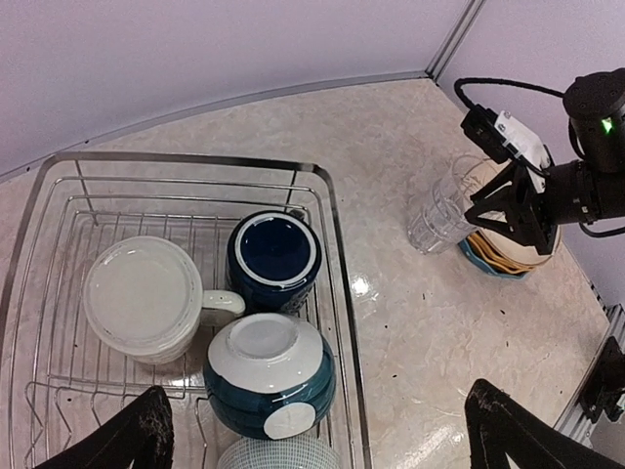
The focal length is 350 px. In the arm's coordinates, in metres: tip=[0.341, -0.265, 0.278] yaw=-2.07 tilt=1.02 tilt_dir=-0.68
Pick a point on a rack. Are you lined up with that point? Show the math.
Rack: at (65, 383)
Where the gripper would land if lowered straight down: (260, 415)
Error right in the picture ≈ -0.200 m
Error up in the picture ≈ 0.008 m
Picture right, in the arm's axes = (cos(yaw), sin(yaw)) = (cos(-2.07), sin(-2.07)) = (-0.479, -0.878)
Picture up, in the arm's axes = (-sin(yaw), cos(yaw)) = (0.878, -0.479)
Move = error right · picture right + error up · picture up = -0.200 · (-0.479, -0.878) + 0.008 · (0.878, -0.479) = (0.103, 0.172) m
Target = tip + move = (0.341, -0.265) + (0.103, 0.172) = (0.444, -0.093) m
Length of the move = √(0.103² + 0.172²) = 0.200 m
Lined up (within 0.02 m)? 0.200 ≥ 0.02, so no
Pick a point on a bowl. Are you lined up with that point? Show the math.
Bowl: at (270, 373)
Where the gripper would land if lowered straight down: (260, 415)
Error right in the picture ≈ 0.005 m
Error up in the picture ≈ 0.030 m
Picture right, in the arm's axes = (cos(yaw), sin(yaw)) = (cos(-2.07), sin(-2.07)) = (-0.479, -0.878)
Picture up, in the arm's axes = (-sin(yaw), cos(yaw)) = (0.878, -0.479)
Move = error right · picture right + error up · picture up = 0.005 · (-0.479, -0.878) + 0.030 · (0.878, -0.479) = (0.024, -0.019) m
Target = tip + move = (0.341, -0.265) + (0.024, -0.019) = (0.365, -0.284) m
Length of the move = √(0.024² + (-0.019)²) = 0.031 m
Lined up (within 0.02 m)? 0.031 ≥ 0.02, so no
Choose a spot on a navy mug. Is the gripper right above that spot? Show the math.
Navy mug: at (274, 249)
Where the gripper would land if lowered straight down: (260, 415)
Error right in the picture ≈ 0.008 m
Error up in the picture ≈ 0.138 m
Picture right, in the arm's axes = (cos(yaw), sin(yaw)) = (cos(-2.07), sin(-2.07)) = (-0.479, -0.878)
Picture up, in the arm's axes = (-sin(yaw), cos(yaw)) = (0.878, -0.479)
Move = error right · picture right + error up · picture up = 0.008 · (-0.479, -0.878) + 0.138 · (0.878, -0.479) = (0.117, -0.073) m
Target = tip + move = (0.341, -0.265) + (0.117, -0.073) = (0.458, -0.338) m
Length of the move = √(0.117² + (-0.073)²) = 0.138 m
Lined up (within 0.02 m)? 0.138 ≥ 0.02, so no
